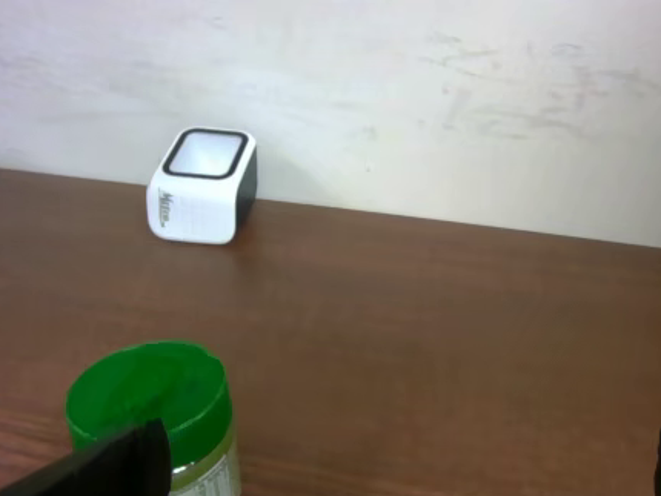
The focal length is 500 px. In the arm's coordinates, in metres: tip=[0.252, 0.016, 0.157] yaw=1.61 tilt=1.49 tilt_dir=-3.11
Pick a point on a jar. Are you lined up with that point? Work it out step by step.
Jar: pixel (156, 381)
Going straight down, the gripper lands: below the picture
Offset right in the picture ≈ -0.104 m
Offset up in the picture ≈ 0.103 m
Picture right, in the arm's axes = (cos(yaw), sin(yaw)) = (cos(1.61), sin(1.61)) = (-0.039, 0.999)
Picture up, in the arm's axes = (-sin(yaw), cos(yaw)) = (-0.999, -0.039)
Move = offset right × picture right + offset up × picture up = -0.104 × (-0.039, 0.999) + 0.103 × (-0.999, -0.039) = (-0.099, -0.108) m
Goal = tip + move = (0.252, 0.016) + (-0.099, -0.108) = (0.153, -0.092) m
Length of the move = √((-0.099)² + (-0.108)²) = 0.147 m
Lined up (within 0.02 m)? 0.147 ≥ 0.02, so no
